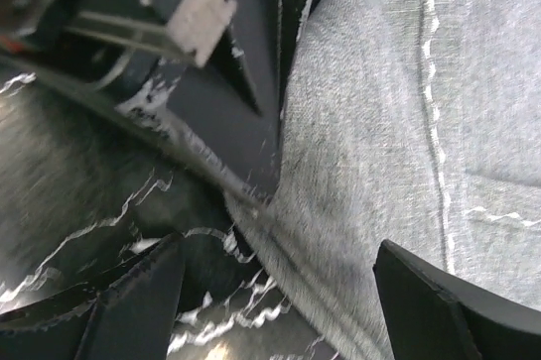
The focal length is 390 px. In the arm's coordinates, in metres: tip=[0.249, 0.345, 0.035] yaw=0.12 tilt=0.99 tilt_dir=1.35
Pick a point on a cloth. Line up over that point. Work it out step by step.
Cloth: at (440, 112)
Where the gripper would land: (252, 245)
Offset right in the image ≈ 0.116 m
Offset up in the image ≈ 0.071 m
Image right, in the arm's axes = (cos(yaw), sin(yaw)) = (cos(0.12), sin(0.12)) = (0.993, 0.120)
Image up, in the arm's axes = (-sin(yaw), cos(yaw)) = (-0.120, 0.993)
Move = offset right × image right + offset up × image up = 0.116 × (0.993, 0.120) + 0.071 × (-0.120, 0.993) = (0.107, 0.084) m
Target = tip + move = (0.249, 0.345) + (0.107, 0.084) = (0.356, 0.429) m
Length of the move = √(0.107² + 0.084²) = 0.136 m
Lined up before moving (within 0.02 m)? 0.136 ≥ 0.02, so no
